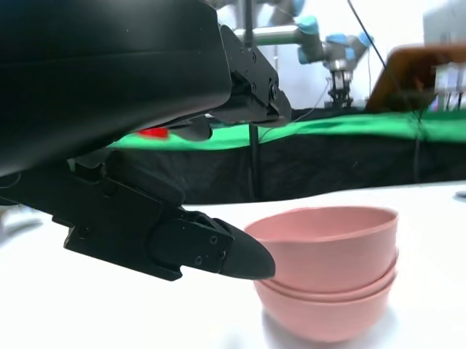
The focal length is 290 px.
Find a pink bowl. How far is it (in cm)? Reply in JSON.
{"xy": [317, 321], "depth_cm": 18.6}
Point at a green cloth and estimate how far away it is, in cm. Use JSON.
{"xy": [445, 126], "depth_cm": 77.9}
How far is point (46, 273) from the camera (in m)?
0.362
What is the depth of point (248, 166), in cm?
83.4
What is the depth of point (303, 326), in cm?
19.3
